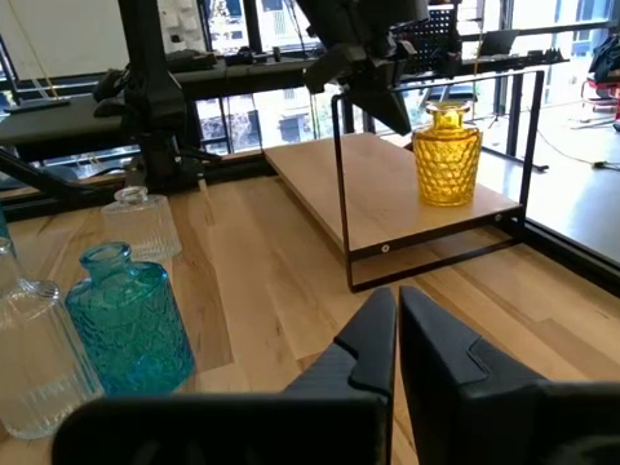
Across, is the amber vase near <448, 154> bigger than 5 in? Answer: no
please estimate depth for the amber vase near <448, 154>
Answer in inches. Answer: roughly 17 in
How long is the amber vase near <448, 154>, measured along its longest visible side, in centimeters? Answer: roughly 11 cm
